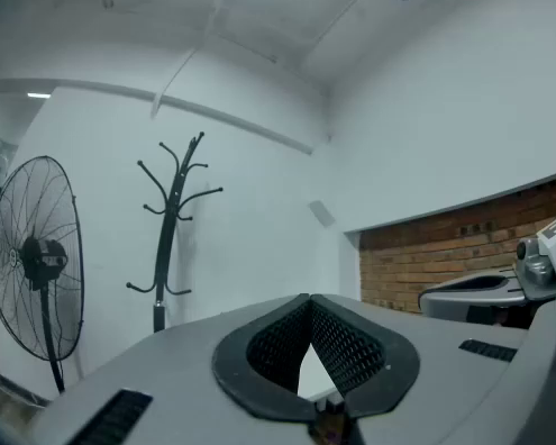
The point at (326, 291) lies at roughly 118.9 centimeters from the camera.
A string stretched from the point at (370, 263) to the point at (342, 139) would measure 107.1 centimeters.
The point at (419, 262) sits 77.2 centimeters from the camera.
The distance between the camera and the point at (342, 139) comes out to 132.9 centimeters.
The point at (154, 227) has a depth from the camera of 85.3 centimeters.
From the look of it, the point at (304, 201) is 130.9 centimeters from the camera.
